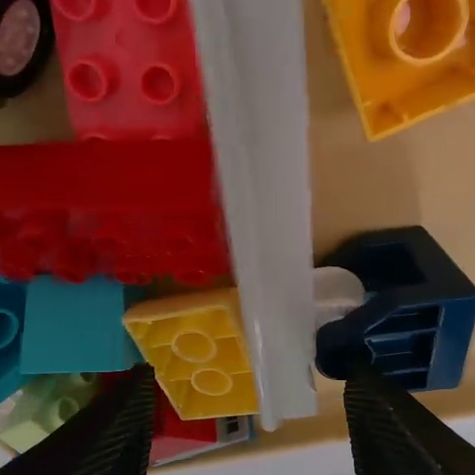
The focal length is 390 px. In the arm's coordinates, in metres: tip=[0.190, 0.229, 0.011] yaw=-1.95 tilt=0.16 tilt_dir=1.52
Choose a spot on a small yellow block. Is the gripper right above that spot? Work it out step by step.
Small yellow block: pixel (197, 350)
Going straight down, the gripper lands at: (252, 378)
Gap right in the picture ≈ -0.017 m
Gap up in the picture ≈ -0.004 m
Picture right, in the arm's axes = (cos(yaw), sin(yaw)) = (cos(-1.95), sin(-1.95)) = (-0.370, -0.929)
Picture up, in the arm's axes = (-sin(yaw), cos(yaw)) = (0.929, -0.370)
Move = gap right × picture right + gap up × picture up = -0.017 × (-0.370, -0.929) + (-0.004) × (0.929, -0.370) = (0.003, 0.017) m
Target = tip + move = (0.190, 0.229) + (0.003, 0.017) = (0.193, 0.246) m
Length of the move = √(0.003² + 0.017²) = 0.017 m
Lined up (within 0.02 m)? 0.017 < 0.02, so yes
